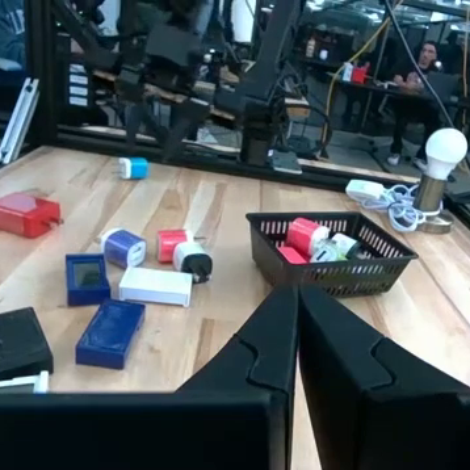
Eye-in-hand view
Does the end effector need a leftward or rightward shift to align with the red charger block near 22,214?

left

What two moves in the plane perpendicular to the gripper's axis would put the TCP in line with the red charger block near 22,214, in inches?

It's 10.3 inches to the left and 3.0 inches down.

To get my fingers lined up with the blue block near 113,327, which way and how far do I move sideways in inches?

Close to 4.9 inches to the left.

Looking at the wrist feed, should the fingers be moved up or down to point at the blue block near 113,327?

Down in the wrist-cam view.

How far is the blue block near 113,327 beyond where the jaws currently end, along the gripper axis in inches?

7.1 inches from the fingertips.

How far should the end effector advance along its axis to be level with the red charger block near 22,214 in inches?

That'd be 12.7 inches.

